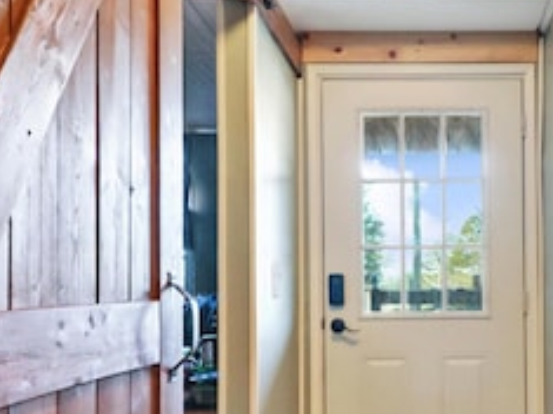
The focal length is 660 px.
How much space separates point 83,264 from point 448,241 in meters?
2.06

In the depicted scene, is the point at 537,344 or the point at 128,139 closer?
the point at 128,139

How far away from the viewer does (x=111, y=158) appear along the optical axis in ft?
3.94

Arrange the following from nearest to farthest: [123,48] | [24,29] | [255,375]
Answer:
1. [24,29]
2. [123,48]
3. [255,375]

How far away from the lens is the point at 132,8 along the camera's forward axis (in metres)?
1.28

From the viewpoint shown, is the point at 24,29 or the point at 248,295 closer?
the point at 24,29

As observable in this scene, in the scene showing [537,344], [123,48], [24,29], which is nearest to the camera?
[24,29]

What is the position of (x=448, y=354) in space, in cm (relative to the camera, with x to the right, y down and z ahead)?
(76, 66, 281)

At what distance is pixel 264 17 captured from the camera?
253 cm

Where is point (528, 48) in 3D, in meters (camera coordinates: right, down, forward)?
(1.12, -0.71, 2.85)

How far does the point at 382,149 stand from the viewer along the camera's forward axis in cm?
299

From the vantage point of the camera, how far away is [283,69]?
9.27ft

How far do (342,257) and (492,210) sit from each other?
71cm

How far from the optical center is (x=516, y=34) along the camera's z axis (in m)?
2.87

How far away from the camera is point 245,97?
2356mm

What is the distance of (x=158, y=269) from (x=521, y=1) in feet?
6.33

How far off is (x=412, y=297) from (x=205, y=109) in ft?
7.77

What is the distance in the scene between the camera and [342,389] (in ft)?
9.45

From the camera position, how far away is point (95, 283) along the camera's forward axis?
1.13 m

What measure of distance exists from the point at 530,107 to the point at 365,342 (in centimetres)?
128

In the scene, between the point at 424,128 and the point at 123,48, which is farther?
the point at 424,128

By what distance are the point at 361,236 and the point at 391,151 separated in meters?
0.41

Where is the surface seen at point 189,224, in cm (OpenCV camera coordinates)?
(-51, 13, 451)
